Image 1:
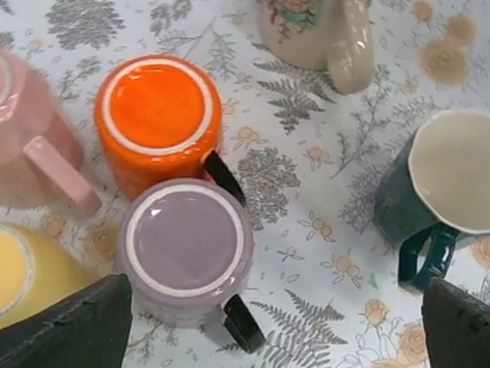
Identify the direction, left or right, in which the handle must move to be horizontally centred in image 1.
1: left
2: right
2
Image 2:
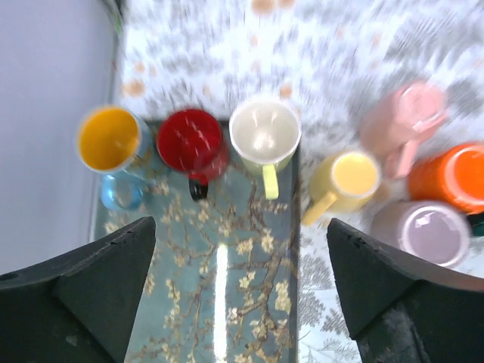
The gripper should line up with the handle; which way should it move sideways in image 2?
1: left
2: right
2
